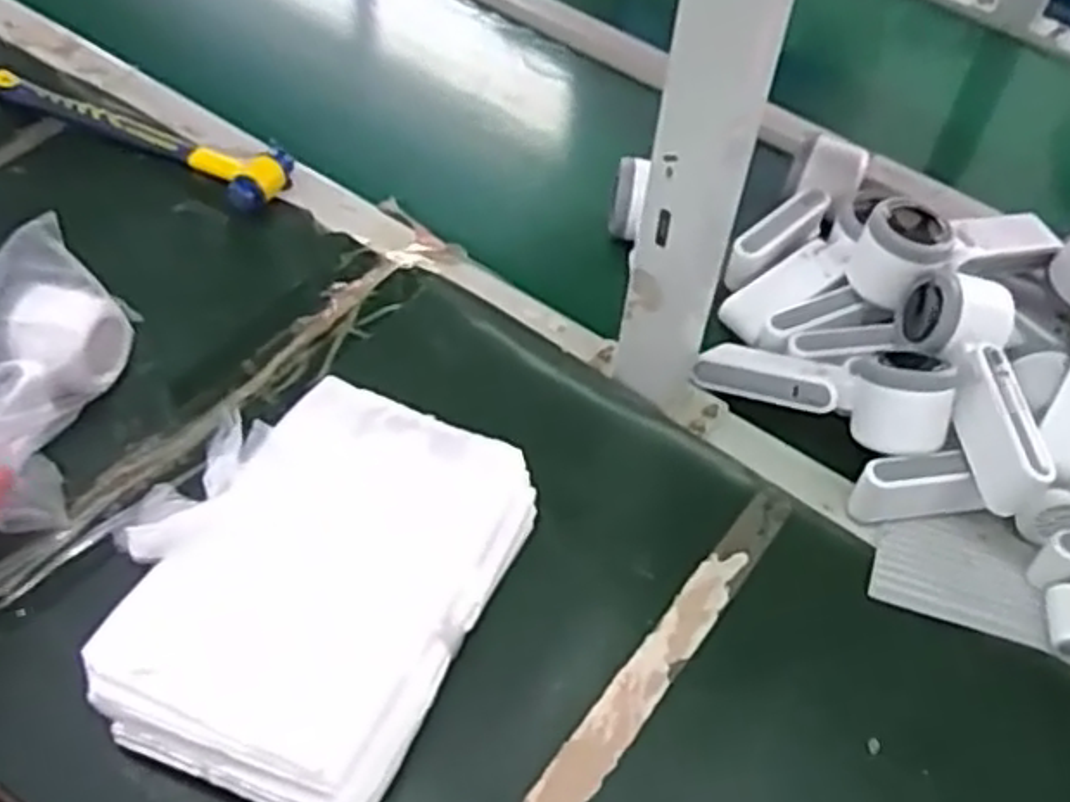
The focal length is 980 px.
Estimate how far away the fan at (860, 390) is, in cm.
63.0
